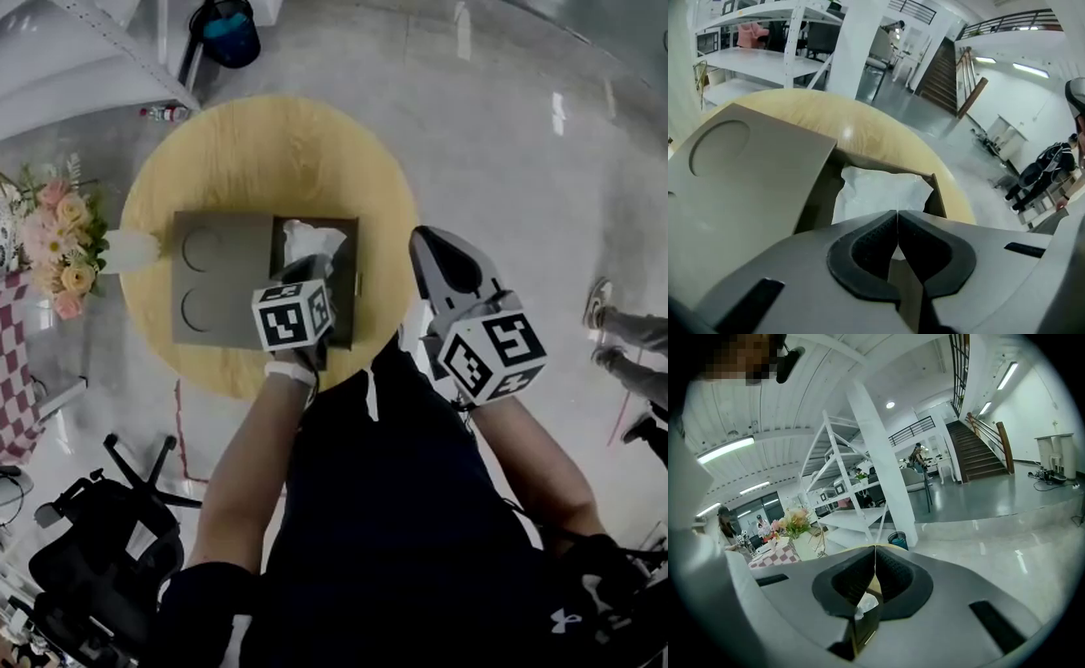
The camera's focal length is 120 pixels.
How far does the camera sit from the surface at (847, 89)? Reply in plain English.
The distance from the camera to the surface at (847, 89) is 3.2 feet.

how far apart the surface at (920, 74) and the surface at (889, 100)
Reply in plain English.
The estimated distance from the surface at (889, 100) to the surface at (920, 74) is 4.7 feet.

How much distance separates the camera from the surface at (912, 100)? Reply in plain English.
The surface at (912, 100) has a depth from the camera of 6.7 feet.

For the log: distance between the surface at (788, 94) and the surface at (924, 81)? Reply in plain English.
The Euclidean distance from the surface at (788, 94) to the surface at (924, 81) measures 9.5 feet.

